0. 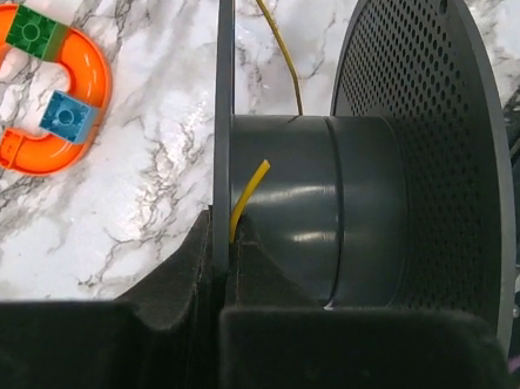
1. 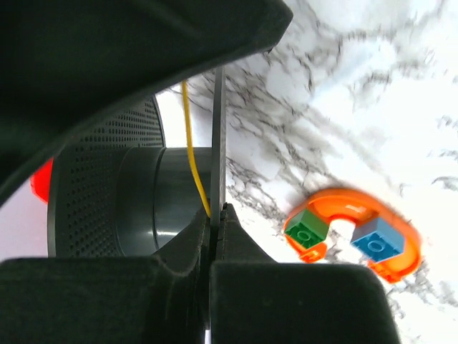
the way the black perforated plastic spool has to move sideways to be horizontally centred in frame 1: right.
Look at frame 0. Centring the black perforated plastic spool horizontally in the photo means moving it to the left.
